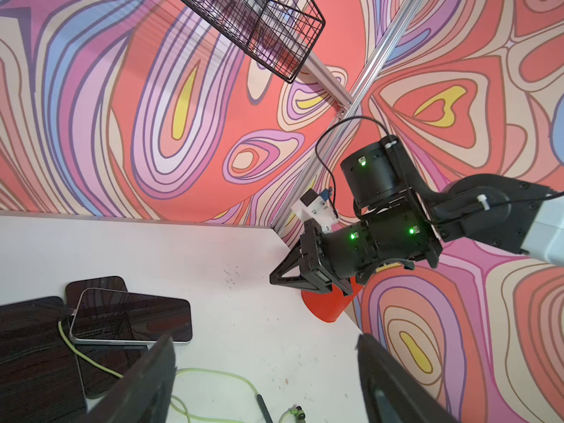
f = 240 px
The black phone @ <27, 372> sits twenty-nine centimetres from the gripper's fingertips.
